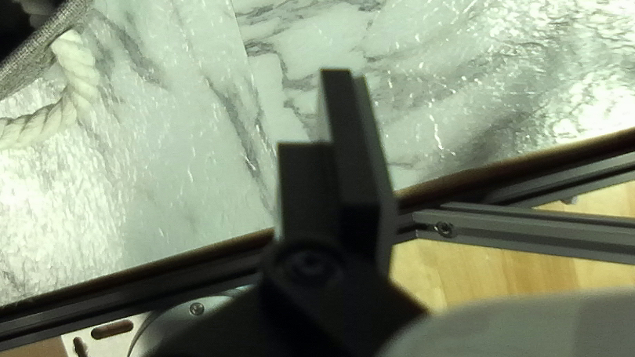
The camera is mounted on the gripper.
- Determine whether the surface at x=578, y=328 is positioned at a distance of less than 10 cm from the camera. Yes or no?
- yes
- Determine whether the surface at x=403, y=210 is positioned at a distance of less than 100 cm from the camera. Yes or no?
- yes
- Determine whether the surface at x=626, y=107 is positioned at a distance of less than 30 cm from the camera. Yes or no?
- no
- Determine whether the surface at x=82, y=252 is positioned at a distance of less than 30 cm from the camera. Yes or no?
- no
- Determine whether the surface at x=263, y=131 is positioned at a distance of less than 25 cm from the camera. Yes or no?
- no
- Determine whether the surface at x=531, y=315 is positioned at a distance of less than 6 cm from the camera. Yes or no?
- no
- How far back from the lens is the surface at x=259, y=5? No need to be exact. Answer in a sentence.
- It's about 51 cm away.
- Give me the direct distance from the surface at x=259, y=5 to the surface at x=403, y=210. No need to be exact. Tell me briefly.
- Estimated: 16 cm.
